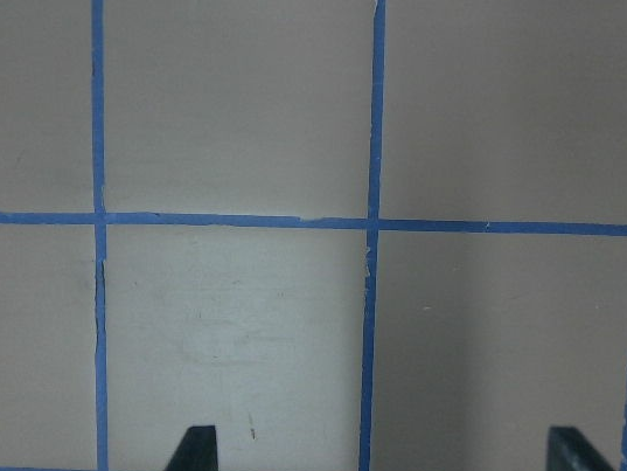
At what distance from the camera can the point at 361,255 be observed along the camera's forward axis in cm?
48.2

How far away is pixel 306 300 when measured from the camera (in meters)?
0.49

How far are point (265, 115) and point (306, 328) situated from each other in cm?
19.4

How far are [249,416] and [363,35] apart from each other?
0.36m

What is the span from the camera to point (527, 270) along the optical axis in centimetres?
47.6

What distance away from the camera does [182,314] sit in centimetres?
49.4

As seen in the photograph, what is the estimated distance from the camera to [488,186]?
0.47 metres

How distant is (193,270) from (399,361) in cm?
20.4

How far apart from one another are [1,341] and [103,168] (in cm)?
18.5

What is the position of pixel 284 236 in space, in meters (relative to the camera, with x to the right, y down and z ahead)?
(-0.026, 0.001, 0.484)

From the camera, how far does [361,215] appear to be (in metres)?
0.48

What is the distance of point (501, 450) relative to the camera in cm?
49.1

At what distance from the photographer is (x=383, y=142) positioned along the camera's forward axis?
0.47 meters

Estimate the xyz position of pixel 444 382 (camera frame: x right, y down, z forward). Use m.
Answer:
(0.120, 0.135, 0.488)

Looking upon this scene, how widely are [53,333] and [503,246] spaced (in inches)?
16.34

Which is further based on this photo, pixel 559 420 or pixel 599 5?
pixel 559 420

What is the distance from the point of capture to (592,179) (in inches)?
18.40

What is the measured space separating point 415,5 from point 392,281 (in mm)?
240

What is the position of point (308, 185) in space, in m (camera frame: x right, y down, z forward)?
(-0.004, -0.044, 0.480)
